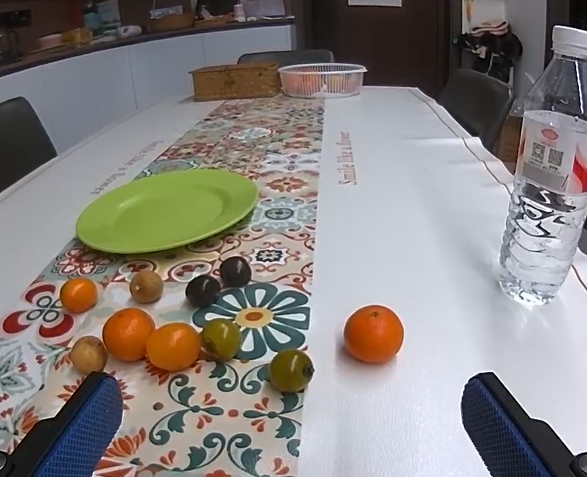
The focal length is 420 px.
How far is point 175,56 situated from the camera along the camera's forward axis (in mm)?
2018

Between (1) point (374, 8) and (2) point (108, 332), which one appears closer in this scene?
(2) point (108, 332)

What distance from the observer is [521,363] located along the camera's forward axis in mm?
255

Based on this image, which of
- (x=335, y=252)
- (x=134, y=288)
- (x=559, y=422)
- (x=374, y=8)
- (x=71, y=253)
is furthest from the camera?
(x=374, y=8)

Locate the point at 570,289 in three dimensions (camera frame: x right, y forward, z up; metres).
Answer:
(0.257, 0.321, -0.045)

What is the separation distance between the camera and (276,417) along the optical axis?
0.235 metres

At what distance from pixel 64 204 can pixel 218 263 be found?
1.095 feet

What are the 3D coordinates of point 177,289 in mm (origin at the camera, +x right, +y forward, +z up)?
(-103, 356, -45)

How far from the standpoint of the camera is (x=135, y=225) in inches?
18.26

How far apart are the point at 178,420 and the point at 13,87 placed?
1.462 meters

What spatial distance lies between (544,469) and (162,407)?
0.767ft

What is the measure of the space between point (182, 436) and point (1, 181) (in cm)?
117.8

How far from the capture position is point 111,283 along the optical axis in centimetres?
37.0

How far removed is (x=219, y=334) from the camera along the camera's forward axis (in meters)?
0.271

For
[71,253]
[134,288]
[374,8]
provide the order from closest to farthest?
[134,288] → [71,253] → [374,8]

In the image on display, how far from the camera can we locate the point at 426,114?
926 millimetres

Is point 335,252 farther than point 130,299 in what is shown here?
Yes

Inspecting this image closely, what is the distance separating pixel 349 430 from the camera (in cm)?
22.3

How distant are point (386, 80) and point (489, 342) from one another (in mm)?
2457

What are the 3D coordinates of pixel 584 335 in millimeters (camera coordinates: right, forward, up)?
(235, 269, -76)

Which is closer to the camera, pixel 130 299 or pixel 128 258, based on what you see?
pixel 130 299

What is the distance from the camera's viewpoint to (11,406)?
0.766 feet

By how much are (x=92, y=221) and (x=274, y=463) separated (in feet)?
1.215
